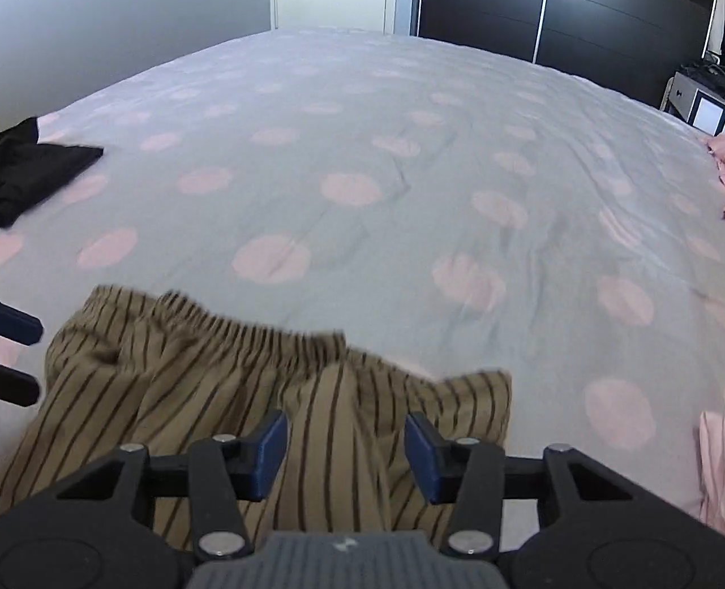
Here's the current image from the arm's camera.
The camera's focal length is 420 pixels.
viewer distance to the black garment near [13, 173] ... 0.447 metres
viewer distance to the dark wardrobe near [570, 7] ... 1.566 metres
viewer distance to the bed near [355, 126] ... 0.601 metres
